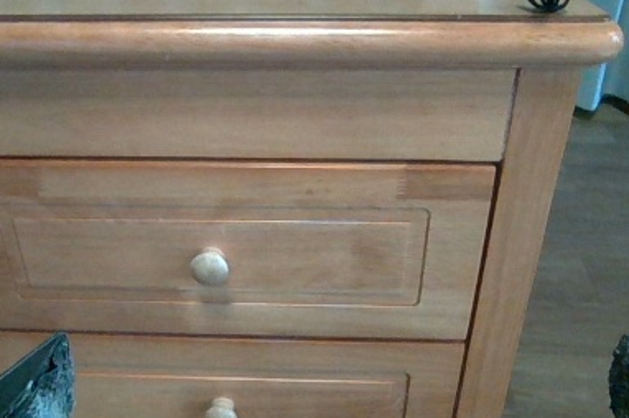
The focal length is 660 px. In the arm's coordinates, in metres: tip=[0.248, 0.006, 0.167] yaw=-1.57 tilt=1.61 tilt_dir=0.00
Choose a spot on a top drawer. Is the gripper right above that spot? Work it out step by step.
Top drawer: pixel (213, 250)
Going straight down, the gripper lands: below the picture
Gap right in the picture ≈ -0.057 m
Gap up in the picture ≈ 0.305 m
Picture right, in the arm's axes = (cos(yaw), sin(yaw)) = (cos(-1.57), sin(-1.57)) = (0.001, -1.000)
Picture up, in the arm's axes = (-sin(yaw), cos(yaw)) = (1.000, 0.001)
Move = gap right × picture right + gap up × picture up = -0.057 × (0.001, -1.000) + 0.305 × (1.000, 0.001) = (0.305, 0.057) m
New position = tip + move = (0.248, 0.006) + (0.305, 0.057) = (0.553, 0.063) m
Distance to move = √(0.305² + 0.057²) = 0.310 m
Lined up (within 0.02 m)? 0.310 ≥ 0.02, so no
